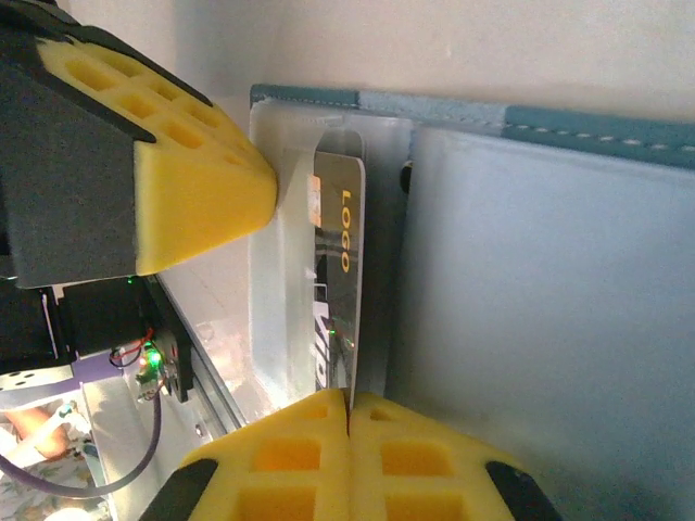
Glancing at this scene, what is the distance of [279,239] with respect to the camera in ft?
0.407

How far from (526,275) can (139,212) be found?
0.084m

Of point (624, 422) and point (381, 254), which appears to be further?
point (381, 254)

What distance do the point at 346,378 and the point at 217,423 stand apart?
0.762 feet

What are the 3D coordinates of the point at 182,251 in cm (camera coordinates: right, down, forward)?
(-4.2, -0.2, 10.9)

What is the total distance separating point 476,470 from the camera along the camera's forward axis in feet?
0.199

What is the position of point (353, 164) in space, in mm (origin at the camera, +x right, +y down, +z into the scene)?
(2, -19, 83)

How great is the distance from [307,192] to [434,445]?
6.2 centimetres

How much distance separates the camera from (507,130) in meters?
0.071

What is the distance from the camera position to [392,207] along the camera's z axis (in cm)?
9.2

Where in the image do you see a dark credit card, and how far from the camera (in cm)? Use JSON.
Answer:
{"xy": [339, 271], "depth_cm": 9.1}

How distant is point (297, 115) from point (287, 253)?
3.7 cm

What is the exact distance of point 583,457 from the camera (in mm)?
72

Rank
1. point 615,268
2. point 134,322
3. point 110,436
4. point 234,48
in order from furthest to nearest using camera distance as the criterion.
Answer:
1. point 110,436
2. point 134,322
3. point 234,48
4. point 615,268

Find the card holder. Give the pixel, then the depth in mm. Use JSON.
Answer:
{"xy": [565, 282], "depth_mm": 69}

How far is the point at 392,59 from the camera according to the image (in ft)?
0.296

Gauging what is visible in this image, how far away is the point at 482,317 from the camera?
0.083m

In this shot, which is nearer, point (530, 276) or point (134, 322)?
point (530, 276)

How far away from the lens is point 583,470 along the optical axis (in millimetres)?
72
